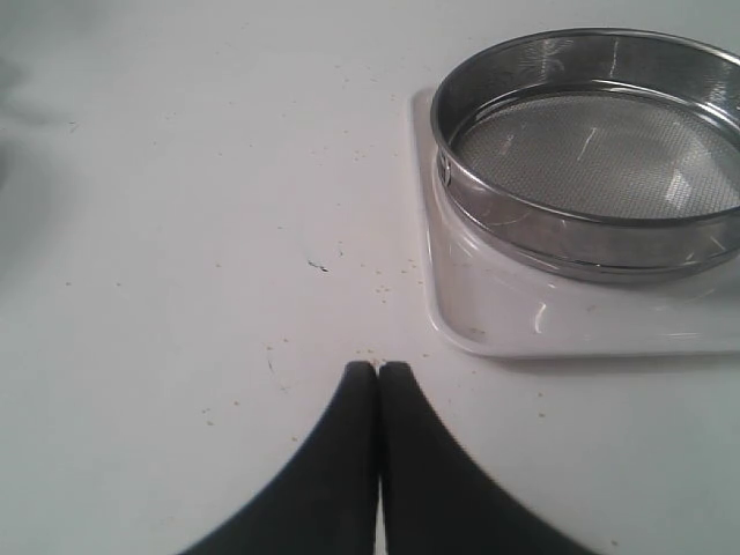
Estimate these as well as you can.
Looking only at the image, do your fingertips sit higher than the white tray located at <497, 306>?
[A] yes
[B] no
B
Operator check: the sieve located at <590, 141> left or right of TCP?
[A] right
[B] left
A
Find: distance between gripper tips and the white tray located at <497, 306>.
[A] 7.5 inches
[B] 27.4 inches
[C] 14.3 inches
A
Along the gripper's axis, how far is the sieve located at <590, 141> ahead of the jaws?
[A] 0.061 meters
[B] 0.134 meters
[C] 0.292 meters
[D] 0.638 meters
C
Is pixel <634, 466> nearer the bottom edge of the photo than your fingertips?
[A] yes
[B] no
A
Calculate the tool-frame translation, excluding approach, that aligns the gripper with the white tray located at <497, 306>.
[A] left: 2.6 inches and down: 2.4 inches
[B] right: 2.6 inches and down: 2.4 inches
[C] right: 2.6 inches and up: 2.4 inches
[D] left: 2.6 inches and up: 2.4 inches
B
